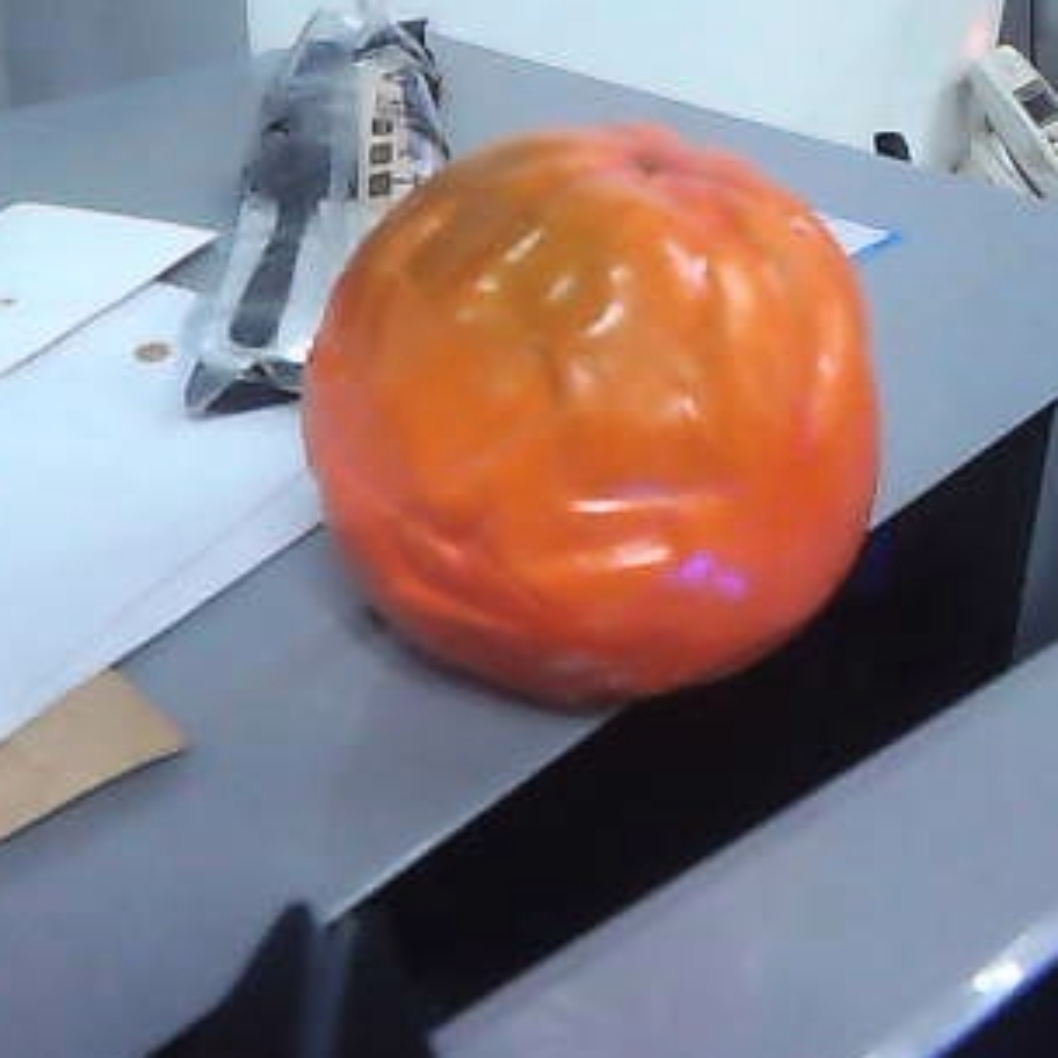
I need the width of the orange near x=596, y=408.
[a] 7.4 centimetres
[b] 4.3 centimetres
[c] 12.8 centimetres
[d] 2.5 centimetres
[a] 7.4 centimetres
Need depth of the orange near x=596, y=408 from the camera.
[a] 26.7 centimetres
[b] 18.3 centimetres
[b] 18.3 centimetres
